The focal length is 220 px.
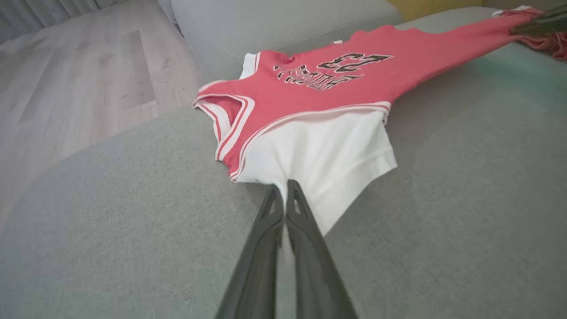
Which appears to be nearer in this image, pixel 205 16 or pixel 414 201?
pixel 414 201

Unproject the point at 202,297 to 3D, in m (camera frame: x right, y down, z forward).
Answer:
(-0.062, 0.099, 0.164)

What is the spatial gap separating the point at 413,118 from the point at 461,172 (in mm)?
80

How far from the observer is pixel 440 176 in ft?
0.670

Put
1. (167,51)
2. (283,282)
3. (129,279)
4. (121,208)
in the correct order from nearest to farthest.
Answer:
1. (283,282)
2. (129,279)
3. (121,208)
4. (167,51)

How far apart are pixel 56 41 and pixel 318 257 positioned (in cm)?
300.5

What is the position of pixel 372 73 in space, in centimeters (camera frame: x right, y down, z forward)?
(11.5, -12.3, 27.7)

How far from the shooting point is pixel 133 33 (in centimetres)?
167.8

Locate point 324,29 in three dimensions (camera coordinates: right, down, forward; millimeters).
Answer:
(105, -351, 538)

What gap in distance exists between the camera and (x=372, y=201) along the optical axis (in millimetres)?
196

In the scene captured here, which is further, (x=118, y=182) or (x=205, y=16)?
(x=205, y=16)

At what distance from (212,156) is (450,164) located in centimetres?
25.2

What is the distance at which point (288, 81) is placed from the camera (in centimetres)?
31.1

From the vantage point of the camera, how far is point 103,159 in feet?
0.934

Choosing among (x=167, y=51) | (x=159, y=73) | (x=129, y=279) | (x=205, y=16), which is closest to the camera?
(x=129, y=279)

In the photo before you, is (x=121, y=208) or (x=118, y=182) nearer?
(x=121, y=208)

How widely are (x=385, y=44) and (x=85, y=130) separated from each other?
4.006ft

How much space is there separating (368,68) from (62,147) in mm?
1226

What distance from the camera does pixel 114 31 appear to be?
1.780m

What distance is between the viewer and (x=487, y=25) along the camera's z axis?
0.934ft

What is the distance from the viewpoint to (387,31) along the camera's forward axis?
0.399 meters

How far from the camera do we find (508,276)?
156 mm

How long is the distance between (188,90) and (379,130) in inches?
43.81
